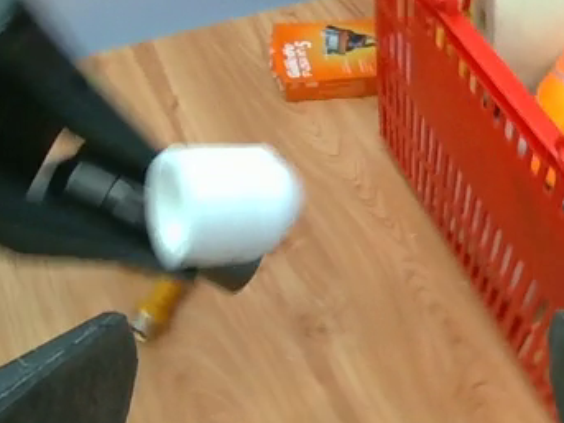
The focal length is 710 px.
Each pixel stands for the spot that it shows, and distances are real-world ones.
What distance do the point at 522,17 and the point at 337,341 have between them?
28.3 centimetres

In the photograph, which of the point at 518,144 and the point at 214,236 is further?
the point at 518,144

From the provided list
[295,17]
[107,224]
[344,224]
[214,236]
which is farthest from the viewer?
[295,17]

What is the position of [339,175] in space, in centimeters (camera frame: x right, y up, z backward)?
(5.6, 3.4, -67.3)

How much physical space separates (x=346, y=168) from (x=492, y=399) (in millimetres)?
260

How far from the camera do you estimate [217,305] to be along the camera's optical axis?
1.903 ft

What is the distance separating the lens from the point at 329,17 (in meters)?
0.834

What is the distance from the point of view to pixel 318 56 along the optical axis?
750 millimetres

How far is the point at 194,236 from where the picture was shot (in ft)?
0.703

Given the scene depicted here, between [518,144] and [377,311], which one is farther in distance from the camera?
[377,311]

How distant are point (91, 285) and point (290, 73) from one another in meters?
0.297

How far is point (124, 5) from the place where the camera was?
81.9cm

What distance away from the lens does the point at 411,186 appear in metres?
0.647

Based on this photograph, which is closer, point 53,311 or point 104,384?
point 104,384

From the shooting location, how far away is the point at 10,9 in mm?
222

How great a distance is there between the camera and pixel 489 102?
444 millimetres

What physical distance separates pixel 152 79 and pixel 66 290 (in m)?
0.267

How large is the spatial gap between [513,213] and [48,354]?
38.9 cm

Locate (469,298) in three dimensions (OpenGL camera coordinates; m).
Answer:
(0.158, -0.073, -0.580)

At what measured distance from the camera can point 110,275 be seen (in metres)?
0.600

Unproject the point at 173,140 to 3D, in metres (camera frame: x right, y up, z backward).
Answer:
(-0.103, 0.068, -0.703)

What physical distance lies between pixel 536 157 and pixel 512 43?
0.137 meters

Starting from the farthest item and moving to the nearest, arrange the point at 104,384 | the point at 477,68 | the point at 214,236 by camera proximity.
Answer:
1. the point at 477,68
2. the point at 214,236
3. the point at 104,384
